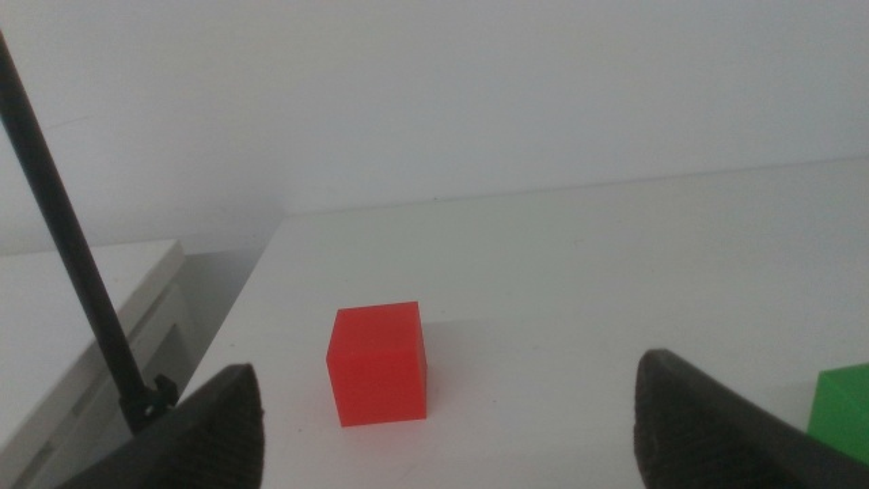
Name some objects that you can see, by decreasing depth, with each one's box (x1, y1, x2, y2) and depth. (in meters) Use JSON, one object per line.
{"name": "black pole", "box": [0, 33, 166, 432], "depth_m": 0.468}
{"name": "red cube", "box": [327, 302, 426, 427], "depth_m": 0.337}
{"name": "green cube", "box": [808, 364, 869, 465], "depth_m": 0.281}

